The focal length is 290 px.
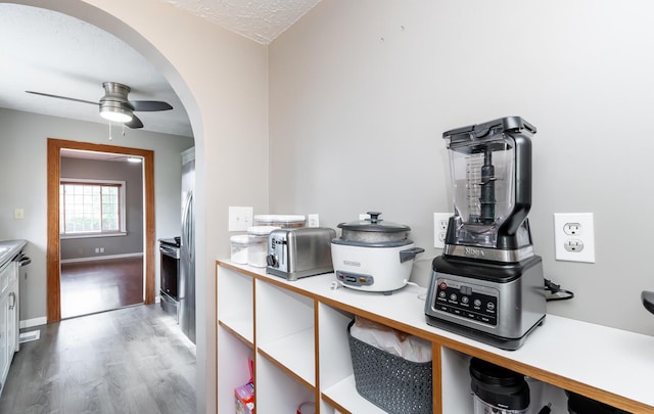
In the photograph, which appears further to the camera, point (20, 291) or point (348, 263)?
point (20, 291)

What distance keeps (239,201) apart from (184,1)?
1.05m

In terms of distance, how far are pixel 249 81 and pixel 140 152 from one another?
9.91ft

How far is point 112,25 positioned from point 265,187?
1.06m

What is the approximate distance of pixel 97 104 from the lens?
3006 mm

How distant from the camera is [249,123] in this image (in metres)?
1.78

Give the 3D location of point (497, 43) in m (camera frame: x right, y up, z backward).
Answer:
(0.52, 0.50, -0.90)

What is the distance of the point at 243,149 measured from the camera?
1740mm

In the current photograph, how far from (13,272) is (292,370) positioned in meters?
2.96

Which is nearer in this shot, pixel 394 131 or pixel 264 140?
pixel 394 131

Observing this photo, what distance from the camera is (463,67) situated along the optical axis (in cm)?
98

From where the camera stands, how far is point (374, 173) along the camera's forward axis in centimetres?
125

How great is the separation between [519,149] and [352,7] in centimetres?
110

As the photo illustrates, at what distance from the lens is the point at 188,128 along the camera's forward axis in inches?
158

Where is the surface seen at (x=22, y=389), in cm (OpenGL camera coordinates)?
(-220, -133, -212)

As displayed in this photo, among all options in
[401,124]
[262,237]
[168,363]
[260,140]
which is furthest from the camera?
[168,363]

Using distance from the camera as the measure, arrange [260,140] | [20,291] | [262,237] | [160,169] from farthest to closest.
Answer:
[160,169] → [20,291] → [260,140] → [262,237]

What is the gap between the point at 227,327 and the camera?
1.49m

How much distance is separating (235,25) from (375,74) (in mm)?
960

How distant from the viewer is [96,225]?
747 cm

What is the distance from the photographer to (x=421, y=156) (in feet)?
3.56

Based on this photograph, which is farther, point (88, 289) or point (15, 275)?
point (88, 289)

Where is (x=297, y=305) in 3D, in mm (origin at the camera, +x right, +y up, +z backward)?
(-139, -467, -1397)
